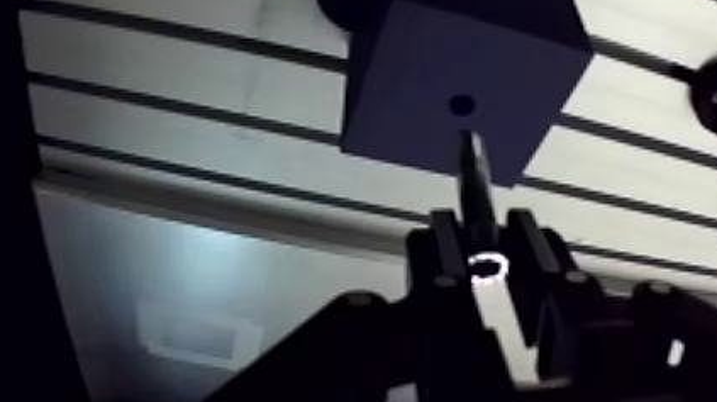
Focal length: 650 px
Between the dark block at pixel (456, 39) and the slotted table at pixel (160, 31), which is further from where the shot was taken? -> The slotted table.
Distance, the slotted table at pixel (160, 31) to the dark block at pixel (456, 39)? Measure in cm. -> 15.9 cm.
Which is farther out, the point at (489, 277) or the point at (258, 117)? -> The point at (258, 117).
The point at (489, 277) is how far from the point at (258, 117)? Measure in cm. -> 20.8 cm.
I need the actual distance from the point at (582, 156) to the point at (446, 233), not the on-screen one. Measure in cm. -> 21.5 cm.
How far away from the viewer does the point at (582, 156) sit? Measure in cm. -> 34.8 cm.
What's the range from the camera to the point at (607, 145)? Measure in cm. -> 34.1 cm.
Please report the distance between the lens and the point at (465, 202). Measure in cm. -> 18.0 cm.
